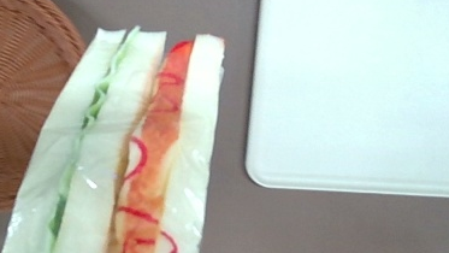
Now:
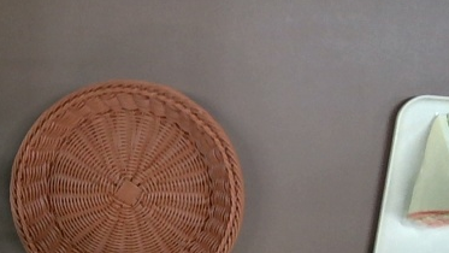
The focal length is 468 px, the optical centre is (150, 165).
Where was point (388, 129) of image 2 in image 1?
[255, 12]
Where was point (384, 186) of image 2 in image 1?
[256, 75]
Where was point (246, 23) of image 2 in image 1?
out of view
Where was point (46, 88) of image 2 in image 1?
out of view
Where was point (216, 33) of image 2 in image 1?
out of view
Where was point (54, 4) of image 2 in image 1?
out of view
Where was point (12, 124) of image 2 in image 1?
out of view
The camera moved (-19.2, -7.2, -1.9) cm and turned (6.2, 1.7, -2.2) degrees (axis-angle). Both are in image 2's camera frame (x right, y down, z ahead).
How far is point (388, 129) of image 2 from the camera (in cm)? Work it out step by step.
Match in image 1: (255, 12)
Lens distortion: small
Corrected for the turn = (255, 12) rotated by (-6.2, -1.7, 2.2) degrees = (242, 71)
Parallax in x = 242 − 388 = -146 px
Pixels from centre = 242 − 150 = 92 px
Depth = (focal length × move right − pixels from centre × move ahead) / parallax = (468 × (-19.2) − 92 × (-1.9)) / (-146) = (-8985.6 − (-174.8)) / (-146) = -8810.8 / (-146) = 60.3 cm
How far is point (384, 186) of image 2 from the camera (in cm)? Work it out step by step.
Match in image 1: (256, 75)
Lens distortion: small
Corrected for the turn = (256, 75) rotated by (-6.2, -1.7, 2.2) degrees = (242, 131)
Parallax in x = 242 − 384 = -142 px
Pixels from centre = 242 − 150 = 92 px
Depth = (focal length × move right − pixels from centre × move ahead) / parallax = (468 × (-19.2) − 92 × (-1.9)) / (-142) = (-8985.6 − (-174.8)) / (-142) = -8810.8 / (-142) = 62.0 cm
